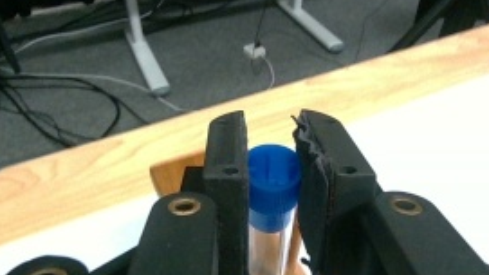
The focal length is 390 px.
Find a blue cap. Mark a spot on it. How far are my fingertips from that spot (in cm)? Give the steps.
Where the fingertips would meet: at (267, 158), depth: about 11.4 cm
Blue cap: at (273, 160), depth: about 9.7 cm
Ahead = object depth - fingertip depth = 9.7 - 11.4 = -1.7 cm
Right of the fingertips: about 0.0 cm
Down from the fingertips: about -0.1 cm
Straight-line distance = sqrt(ahead^2 + right^2 + down^2) = sqrt((-1.7)^2 + 0.0^2 + (-0.1)^2) = 1.7 cm
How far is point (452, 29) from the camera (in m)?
1.507
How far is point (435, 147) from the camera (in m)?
0.320
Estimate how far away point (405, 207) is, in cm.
7.2
